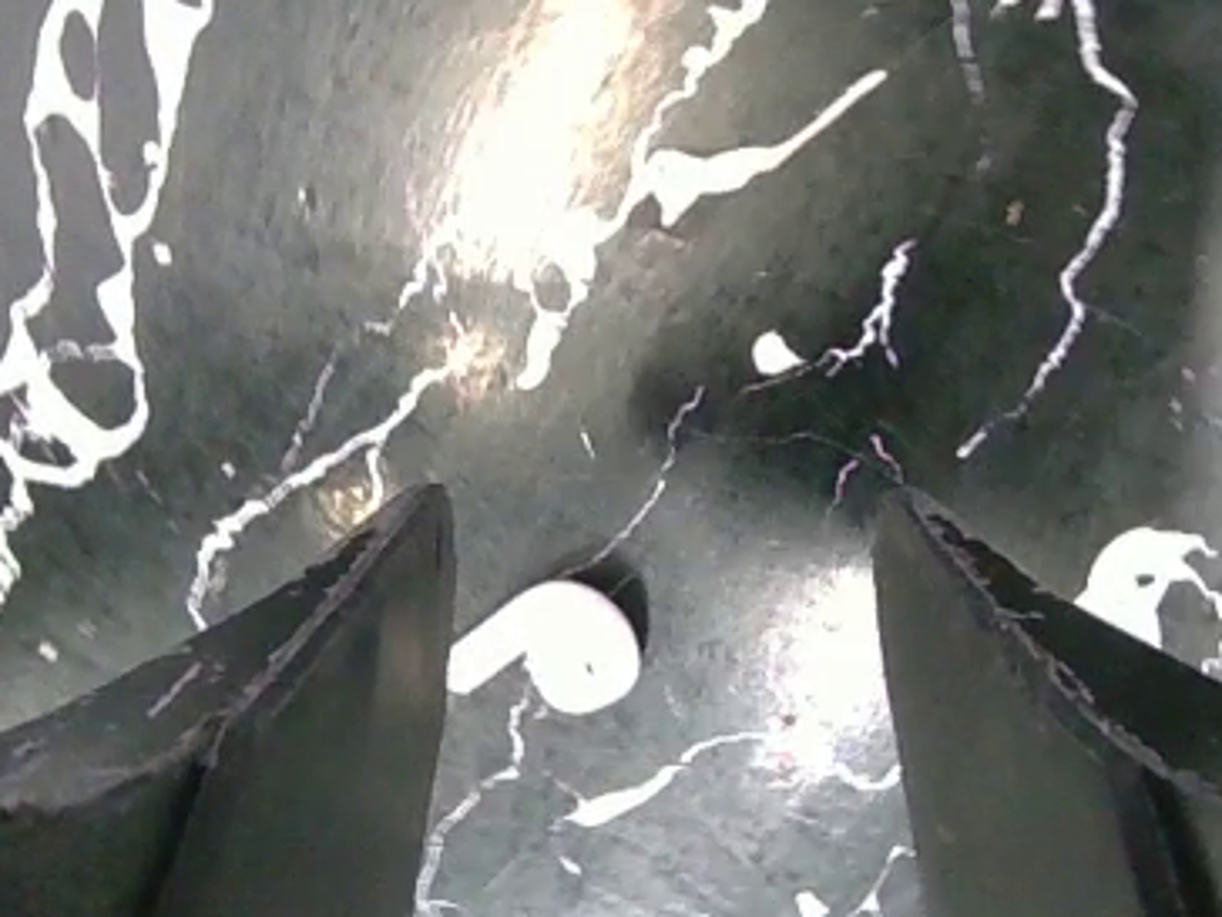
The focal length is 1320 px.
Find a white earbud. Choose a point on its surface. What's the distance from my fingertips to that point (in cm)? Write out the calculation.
Where the fingertips would meet: at (655, 522), depth ≈ 14.9 cm
White earbud: at (579, 653), depth ≈ 19.0 cm
Forward = object depth − fingertip depth = 19.0 − 14.9 = 4.1 cm
Right of the fingertips ≈ -1.2 cm
Down from the fingertips ≈ 2.4 cm
Total distance = √(forward² + right² + down²) = √(4.1² + (-1.2)² + 2.4²) = 4.9 cm
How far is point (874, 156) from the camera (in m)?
0.168
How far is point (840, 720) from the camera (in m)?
0.185
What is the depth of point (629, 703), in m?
0.193
